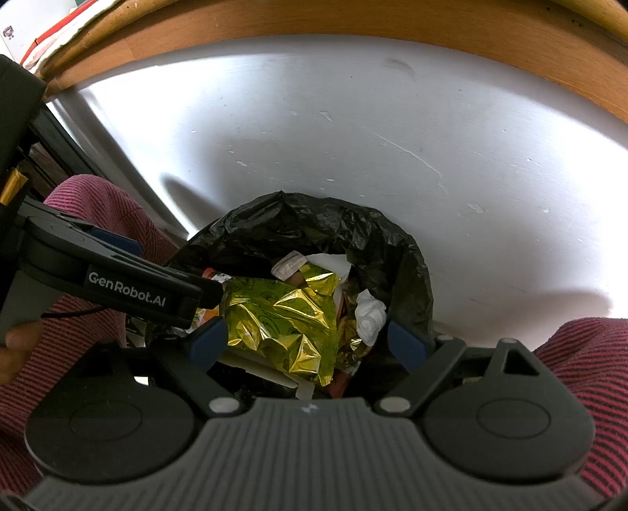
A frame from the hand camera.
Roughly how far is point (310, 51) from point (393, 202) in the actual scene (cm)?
15.7cm.
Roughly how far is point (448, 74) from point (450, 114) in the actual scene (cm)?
3.0cm.
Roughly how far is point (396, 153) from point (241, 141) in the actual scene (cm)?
17.0cm.
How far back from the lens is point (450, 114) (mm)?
162mm.
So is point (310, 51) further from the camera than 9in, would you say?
No.
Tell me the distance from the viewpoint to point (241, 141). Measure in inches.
11.7in.
